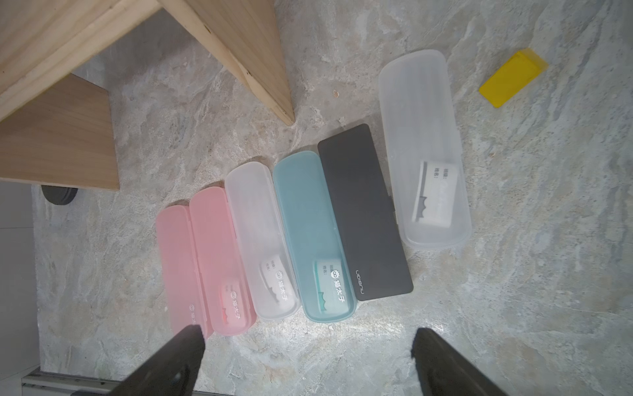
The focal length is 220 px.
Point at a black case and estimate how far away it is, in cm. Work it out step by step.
Location: (361, 201)
Edge pixels: (336, 221), (393, 206)
Size in pixels = sqrt((393 - 336)**2 + (221 - 206)**2) = 59 px
Physical size ~ 7.1 cm
Distance = focal length * physical size / size in pixels = 220 * 7.1 / 59 = 26.5 cm
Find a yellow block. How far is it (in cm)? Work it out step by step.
Location: (524, 66)
Edge pixels: (503, 65), (522, 88)
Size in pixels = sqrt((522 - 503)**2 + (88 - 65)**2) = 30 px
Physical size ~ 2.9 cm
Distance = focal length * physical size / size in pixels = 220 * 2.9 / 30 = 21.3 cm
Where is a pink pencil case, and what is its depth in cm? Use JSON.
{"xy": [229, 303], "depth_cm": 36.1}
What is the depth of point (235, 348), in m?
0.360
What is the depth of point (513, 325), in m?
0.245
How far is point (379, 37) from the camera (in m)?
0.291
